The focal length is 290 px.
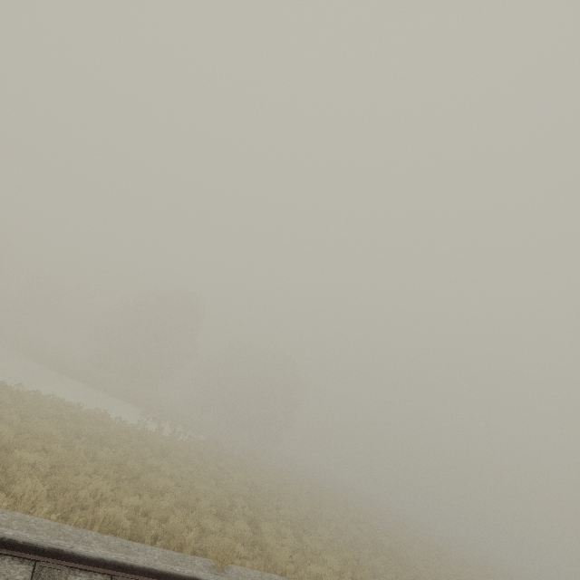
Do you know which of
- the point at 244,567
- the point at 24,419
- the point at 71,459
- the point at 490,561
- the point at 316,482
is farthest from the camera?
the point at 490,561

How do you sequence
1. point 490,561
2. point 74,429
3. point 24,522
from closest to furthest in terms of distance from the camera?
1. point 24,522
2. point 74,429
3. point 490,561

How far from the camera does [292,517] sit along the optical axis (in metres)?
16.0

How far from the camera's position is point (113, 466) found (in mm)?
11156

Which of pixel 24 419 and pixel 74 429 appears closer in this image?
pixel 24 419

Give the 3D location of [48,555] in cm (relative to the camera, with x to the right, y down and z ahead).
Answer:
(-380, 417, 456)

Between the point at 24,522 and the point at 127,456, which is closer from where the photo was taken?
the point at 24,522

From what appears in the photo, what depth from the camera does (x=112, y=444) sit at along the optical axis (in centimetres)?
1343

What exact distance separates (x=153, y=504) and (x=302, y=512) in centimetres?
1204

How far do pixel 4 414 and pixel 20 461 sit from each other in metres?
3.76

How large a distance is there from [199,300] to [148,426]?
25.6 metres

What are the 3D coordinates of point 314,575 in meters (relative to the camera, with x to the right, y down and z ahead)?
(0.79, 9.39, 9.55)

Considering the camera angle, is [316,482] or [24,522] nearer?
[24,522]

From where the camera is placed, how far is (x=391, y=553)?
17.2 metres

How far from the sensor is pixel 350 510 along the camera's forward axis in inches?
1058

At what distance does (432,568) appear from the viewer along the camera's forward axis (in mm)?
19094

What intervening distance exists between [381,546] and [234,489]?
9662 millimetres

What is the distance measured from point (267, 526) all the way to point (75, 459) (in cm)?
755
